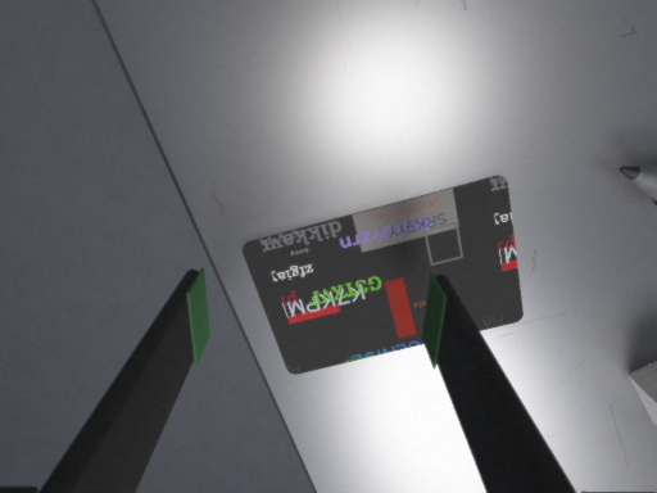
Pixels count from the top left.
Prompt: Can you see whether the card at (384, 274) or the spot at pixel (123, 140) is farther from the camera?
Response: The spot at pixel (123, 140)

Prompt: Can you see whether the spot at pixel (288, 461) or the spot at pixel (85, 252) is farther from the camera?
Response: The spot at pixel (288, 461)

Prompt: Can you see whether the spot at pixel (510, 298) or the spot at pixel (18, 90) is farther from the camera?
Response: The spot at pixel (18, 90)

Prompt: Can you see whether the spot at pixel (100, 40) or the spot at pixel (589, 90) is farther from the camera?
Response: The spot at pixel (100, 40)

Prompt: Straight-line distance, the card at (384, 274) to the spot at pixel (85, 252) in cm?
Response: Around 117.4 cm

